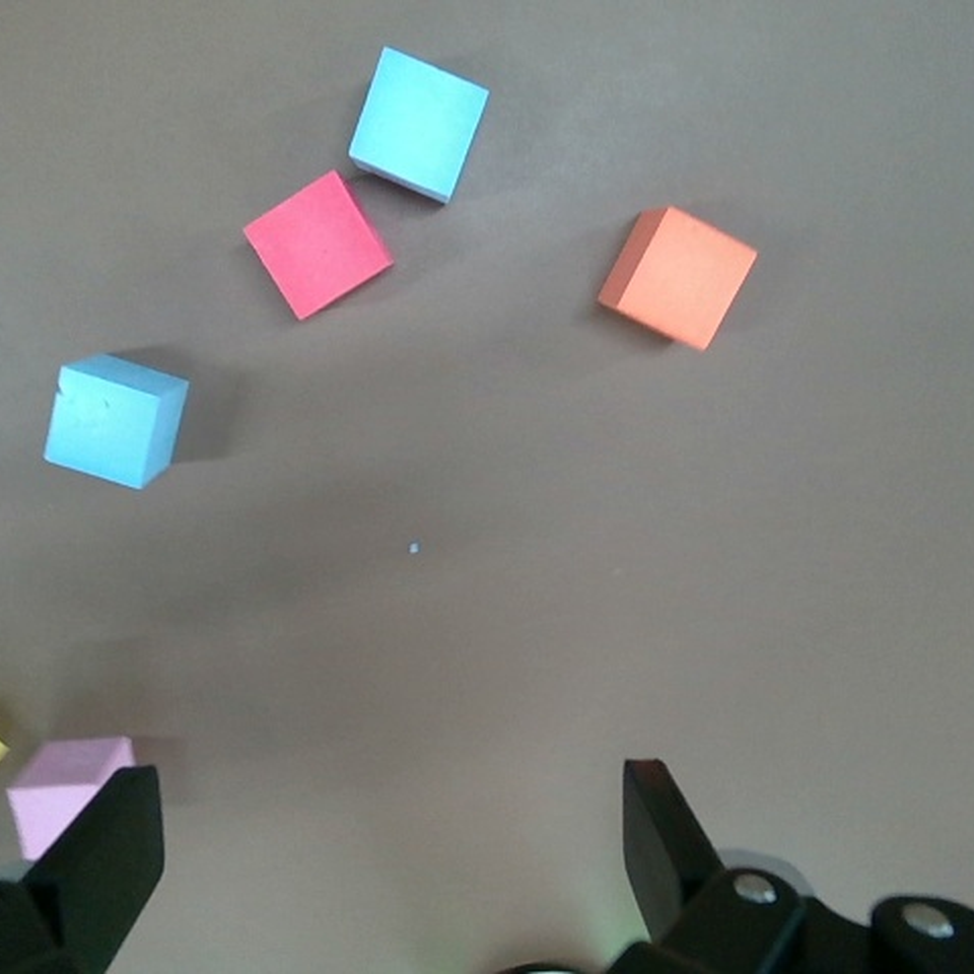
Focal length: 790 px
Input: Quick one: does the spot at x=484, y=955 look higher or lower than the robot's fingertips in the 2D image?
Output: lower
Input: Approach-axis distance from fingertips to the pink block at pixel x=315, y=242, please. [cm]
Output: approximately 29.7 cm
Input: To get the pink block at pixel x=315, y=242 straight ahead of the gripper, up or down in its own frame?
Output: up
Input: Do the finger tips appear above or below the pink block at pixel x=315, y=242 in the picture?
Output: below
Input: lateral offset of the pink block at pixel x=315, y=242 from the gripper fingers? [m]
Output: 0.059 m to the left
